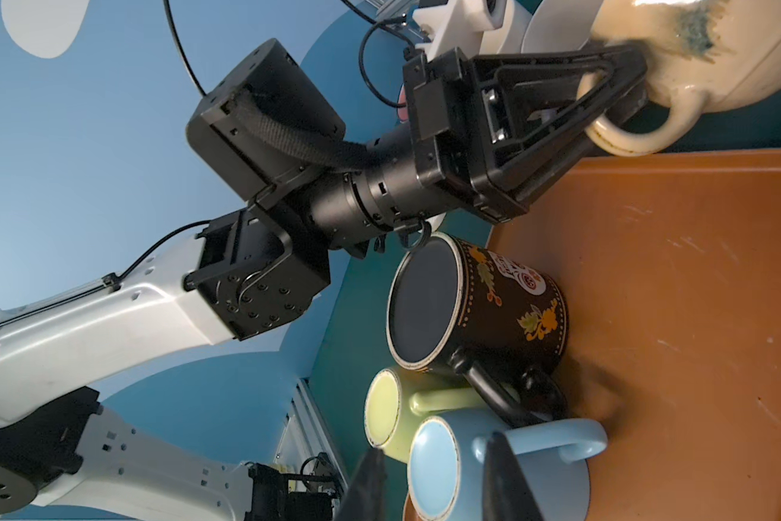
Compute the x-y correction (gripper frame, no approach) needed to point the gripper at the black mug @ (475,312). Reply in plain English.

You'd move 1.7 inches to the right and 3.0 inches down.

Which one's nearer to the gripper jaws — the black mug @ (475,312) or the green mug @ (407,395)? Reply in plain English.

I'd say the black mug.

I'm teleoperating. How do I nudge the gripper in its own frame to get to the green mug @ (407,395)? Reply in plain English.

In the end effector's own frame, reaching the green mug @ (407,395) takes a move of 0.2 inches to the left, 6.0 inches down and 6.6 inches forward.

